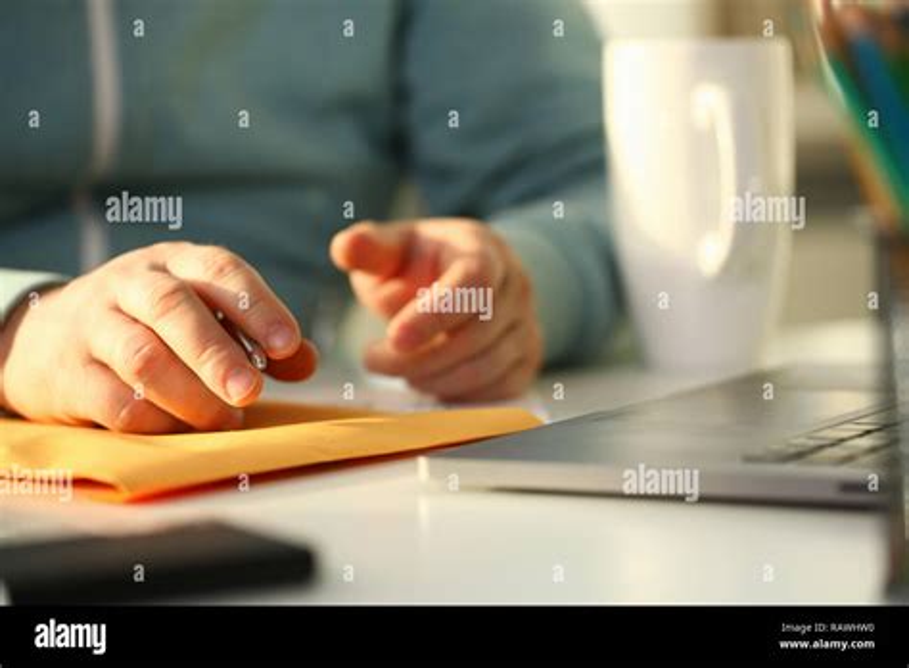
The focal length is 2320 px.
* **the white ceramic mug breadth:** 3.3 in.
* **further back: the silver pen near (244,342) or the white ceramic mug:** The white ceramic mug.
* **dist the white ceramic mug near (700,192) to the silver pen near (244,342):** 12.1 in.
